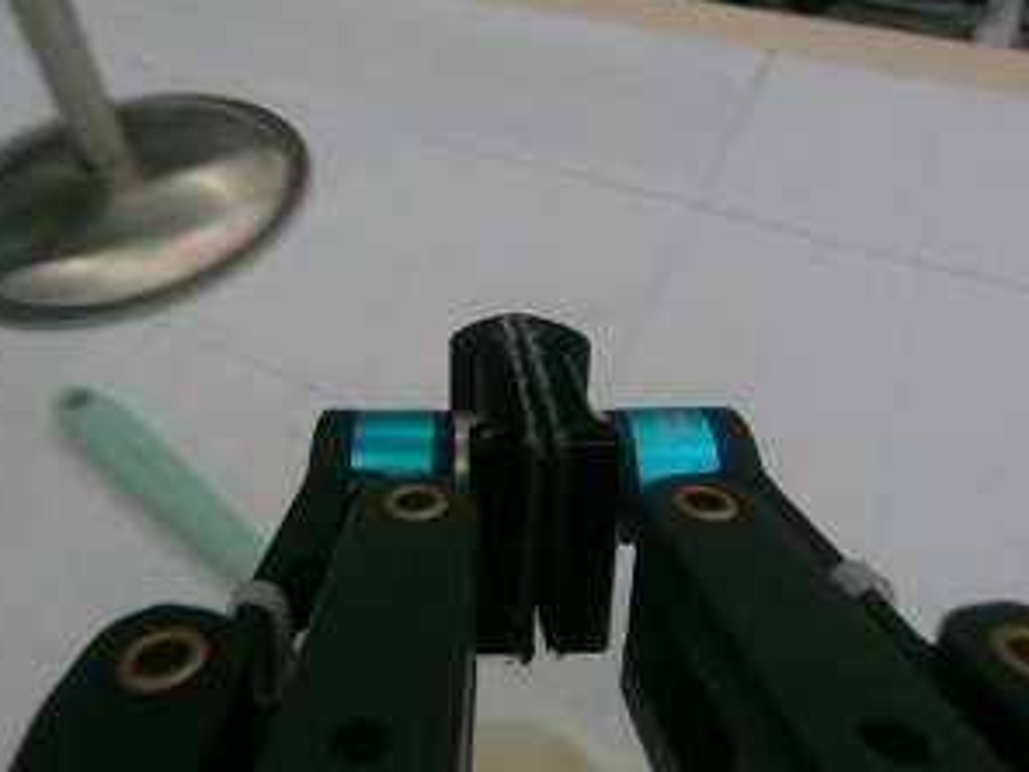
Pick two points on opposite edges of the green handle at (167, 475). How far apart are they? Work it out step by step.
Actual size ≈ 1.6 cm
Edges: (139, 504), (183, 459)
Size in the image = √((183 − 139)² + (504 − 459)²) = 63 px
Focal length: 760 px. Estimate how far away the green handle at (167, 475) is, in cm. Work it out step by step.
Depth = focal length × actual size ÷ size in the image = 760 × 1.6 ÷ 63 = 19.3 cm
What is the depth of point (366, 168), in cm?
29.6
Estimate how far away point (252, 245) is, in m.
0.262
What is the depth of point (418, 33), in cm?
37.5
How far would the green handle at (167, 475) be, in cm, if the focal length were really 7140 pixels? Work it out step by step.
Depth = focal length × actual size ÷ size in the image = 7140 × 1.6 ÷ 63 = 181.3 cm
